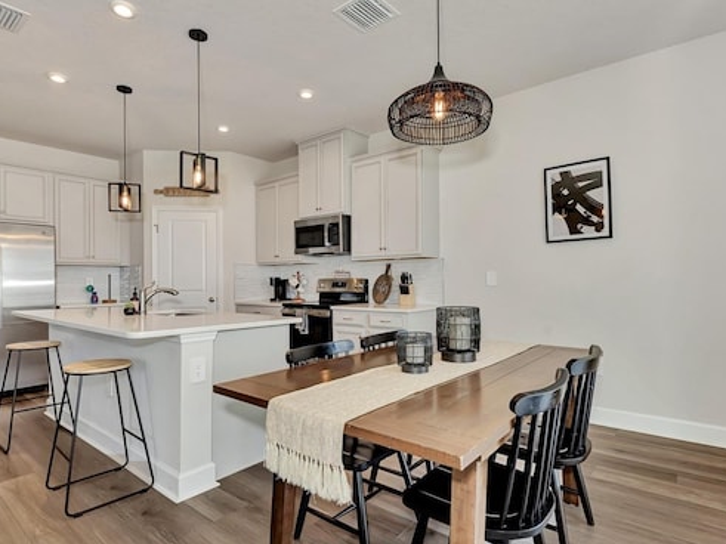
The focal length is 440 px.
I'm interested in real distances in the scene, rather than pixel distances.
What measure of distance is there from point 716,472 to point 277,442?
8.63 feet

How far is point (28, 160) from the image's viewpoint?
5.09 metres

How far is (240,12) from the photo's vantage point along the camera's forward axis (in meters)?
2.61

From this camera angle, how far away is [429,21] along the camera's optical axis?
8.86 ft

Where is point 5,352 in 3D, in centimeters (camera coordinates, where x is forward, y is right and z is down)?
(438, -355, 80)

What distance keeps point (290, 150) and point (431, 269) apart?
2405 millimetres

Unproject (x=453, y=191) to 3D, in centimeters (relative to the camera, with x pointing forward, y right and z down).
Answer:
(417, 86, -76)

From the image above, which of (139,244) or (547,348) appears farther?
(139,244)

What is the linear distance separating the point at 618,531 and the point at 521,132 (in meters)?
2.96

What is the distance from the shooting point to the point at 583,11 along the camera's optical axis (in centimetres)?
263

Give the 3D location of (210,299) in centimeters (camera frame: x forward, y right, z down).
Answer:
(540, -187, 34)

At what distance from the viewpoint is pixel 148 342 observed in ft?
8.36

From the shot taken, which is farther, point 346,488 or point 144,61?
point 144,61

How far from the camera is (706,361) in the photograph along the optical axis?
115 inches

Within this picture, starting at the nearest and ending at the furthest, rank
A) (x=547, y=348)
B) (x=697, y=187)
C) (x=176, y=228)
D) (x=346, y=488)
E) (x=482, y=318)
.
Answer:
(x=346, y=488) < (x=547, y=348) < (x=697, y=187) < (x=482, y=318) < (x=176, y=228)

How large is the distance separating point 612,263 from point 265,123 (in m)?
3.42

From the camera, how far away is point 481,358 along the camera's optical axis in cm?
214

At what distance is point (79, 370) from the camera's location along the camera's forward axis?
7.89ft

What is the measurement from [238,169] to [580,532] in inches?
201

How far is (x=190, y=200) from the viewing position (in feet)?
17.8

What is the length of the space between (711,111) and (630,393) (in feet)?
6.60

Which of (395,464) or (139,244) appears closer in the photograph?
(395,464)

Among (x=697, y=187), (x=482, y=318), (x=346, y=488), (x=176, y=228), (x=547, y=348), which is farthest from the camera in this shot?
(x=176, y=228)
